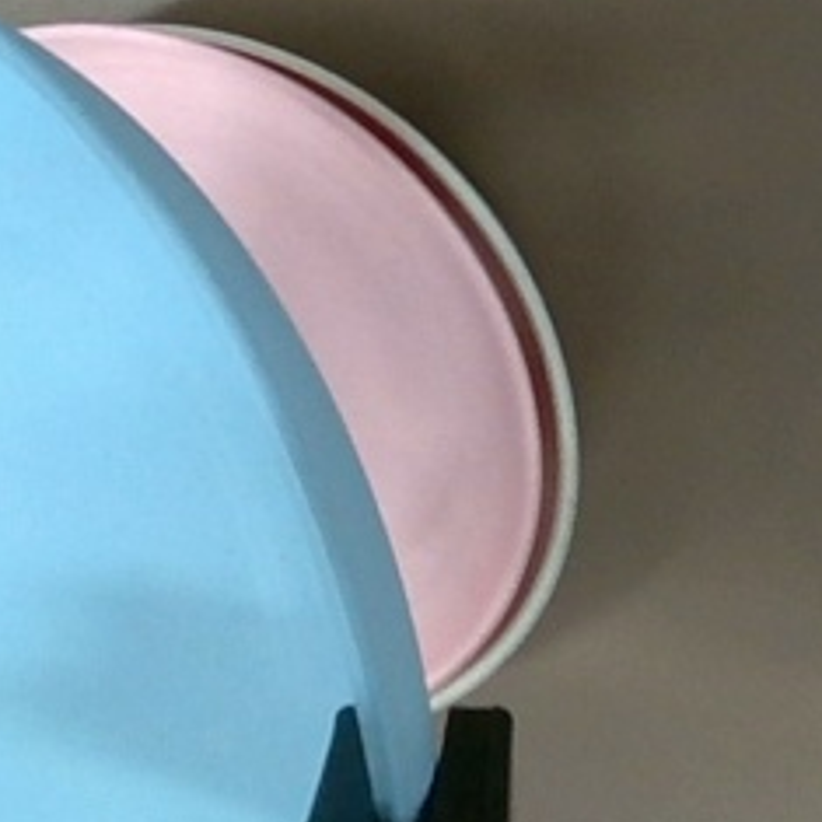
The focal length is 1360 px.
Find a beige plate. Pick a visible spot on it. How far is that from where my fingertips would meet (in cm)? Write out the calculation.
Where the fingertips would meet: at (423, 781), depth ≈ 16.4 cm
Beige plate: at (547, 459), depth ≈ 30.7 cm
Ahead = object depth - fingertip depth = 30.7 - 16.4 = 14.3 cm
Right of the fingertips ≈ 1.9 cm
Down from the fingertips ≈ -2.1 cm
Straight-line distance = √(ahead² + right² + down²) = √(14.3² + 1.9² + (-2.1)²) = 14.6 cm
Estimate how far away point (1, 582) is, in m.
0.213
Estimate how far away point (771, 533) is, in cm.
33.8
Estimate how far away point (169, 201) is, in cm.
14.6
